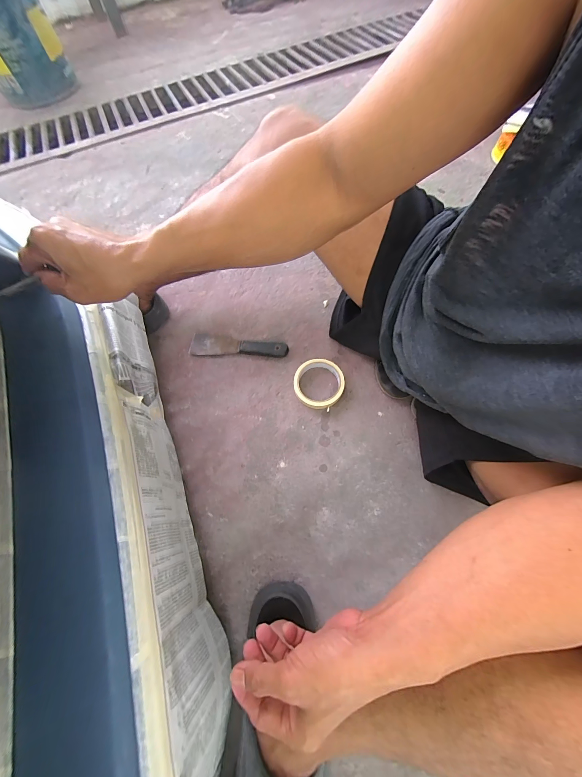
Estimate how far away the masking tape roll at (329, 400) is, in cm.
52.4
